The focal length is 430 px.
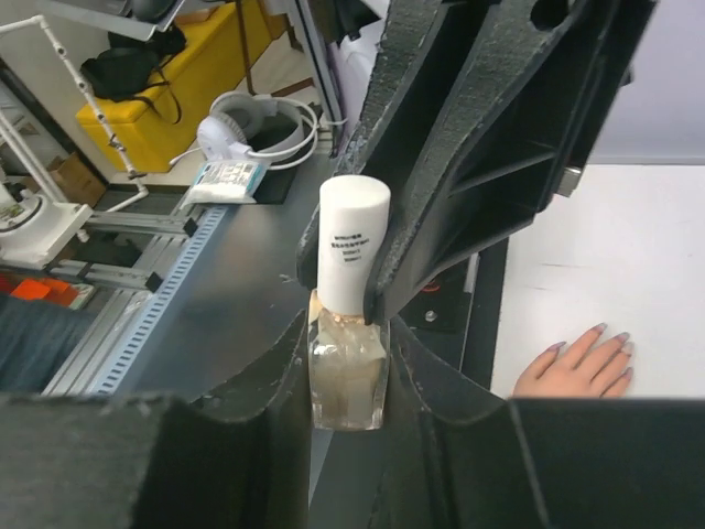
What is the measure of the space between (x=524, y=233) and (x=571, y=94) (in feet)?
1.807

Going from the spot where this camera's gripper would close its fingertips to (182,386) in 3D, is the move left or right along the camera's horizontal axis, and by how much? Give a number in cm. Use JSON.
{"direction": "left", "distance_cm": 23.4}

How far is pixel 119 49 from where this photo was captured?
2.236 metres

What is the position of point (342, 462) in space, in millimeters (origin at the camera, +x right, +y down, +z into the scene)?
(-13, 213, 474)

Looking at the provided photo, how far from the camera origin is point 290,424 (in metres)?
0.084

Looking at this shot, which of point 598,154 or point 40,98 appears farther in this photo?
point 40,98

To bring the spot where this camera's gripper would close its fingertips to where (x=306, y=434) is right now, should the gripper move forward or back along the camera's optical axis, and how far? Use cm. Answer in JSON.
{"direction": "back", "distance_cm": 4.1}

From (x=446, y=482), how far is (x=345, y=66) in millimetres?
491

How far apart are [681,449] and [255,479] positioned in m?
0.048

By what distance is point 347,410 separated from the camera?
115 millimetres

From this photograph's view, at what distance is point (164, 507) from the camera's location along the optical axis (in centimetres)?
3.9

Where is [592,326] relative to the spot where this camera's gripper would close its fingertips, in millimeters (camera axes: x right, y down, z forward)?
(287, 51, 361)

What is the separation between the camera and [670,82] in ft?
2.024

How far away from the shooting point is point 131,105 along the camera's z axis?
2180 mm

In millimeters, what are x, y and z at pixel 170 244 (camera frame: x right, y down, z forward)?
(-333, -47, 776)

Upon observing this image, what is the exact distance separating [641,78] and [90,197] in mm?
2638

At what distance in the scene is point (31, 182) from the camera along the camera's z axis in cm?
224.8

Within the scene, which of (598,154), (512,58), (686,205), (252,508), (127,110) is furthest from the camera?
(127,110)

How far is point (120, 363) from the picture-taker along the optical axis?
63.5 cm

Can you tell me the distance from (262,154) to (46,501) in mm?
779

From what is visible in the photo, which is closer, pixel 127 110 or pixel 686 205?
pixel 686 205

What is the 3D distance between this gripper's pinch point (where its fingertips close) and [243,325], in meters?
0.508

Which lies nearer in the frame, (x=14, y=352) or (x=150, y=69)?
(x=14, y=352)

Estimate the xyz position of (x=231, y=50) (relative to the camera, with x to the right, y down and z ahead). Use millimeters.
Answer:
(-772, -1389, 2699)

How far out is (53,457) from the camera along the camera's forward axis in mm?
31

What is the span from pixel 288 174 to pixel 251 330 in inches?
12.46

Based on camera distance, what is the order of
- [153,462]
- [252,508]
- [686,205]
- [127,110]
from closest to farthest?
[153,462] < [252,508] < [686,205] < [127,110]
